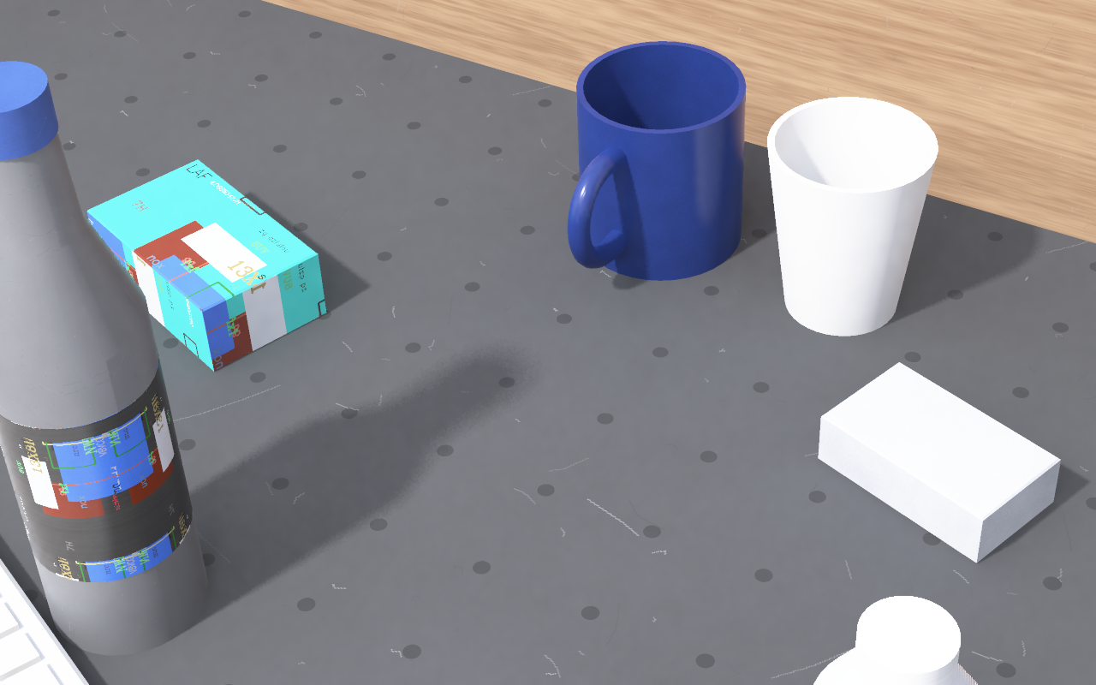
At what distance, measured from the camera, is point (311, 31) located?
106.9cm

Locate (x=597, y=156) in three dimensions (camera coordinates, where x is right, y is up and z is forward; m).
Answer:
(0.021, 0.080, 0.845)

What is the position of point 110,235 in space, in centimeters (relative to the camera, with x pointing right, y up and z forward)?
(-19.6, 4.8, 87.9)

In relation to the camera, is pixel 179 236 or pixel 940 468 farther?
pixel 179 236

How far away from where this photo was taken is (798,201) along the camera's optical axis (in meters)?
0.810

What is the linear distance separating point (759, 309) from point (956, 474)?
0.492ft

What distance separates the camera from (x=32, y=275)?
0.630m

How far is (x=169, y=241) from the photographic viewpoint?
0.869 metres

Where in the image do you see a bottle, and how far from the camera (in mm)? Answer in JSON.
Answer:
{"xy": [86, 404], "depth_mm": 653}

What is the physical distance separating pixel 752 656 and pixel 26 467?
10.57 inches

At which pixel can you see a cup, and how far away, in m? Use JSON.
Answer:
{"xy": [848, 228], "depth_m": 0.808}

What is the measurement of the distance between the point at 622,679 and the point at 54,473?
215 mm

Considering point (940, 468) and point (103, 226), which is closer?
point (940, 468)

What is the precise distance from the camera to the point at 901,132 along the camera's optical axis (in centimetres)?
84.0

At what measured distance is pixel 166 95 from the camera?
1.025 metres

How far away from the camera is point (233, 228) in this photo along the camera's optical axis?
2.869 ft

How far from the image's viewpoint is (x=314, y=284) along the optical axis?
0.867 meters

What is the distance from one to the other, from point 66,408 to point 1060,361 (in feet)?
1.386
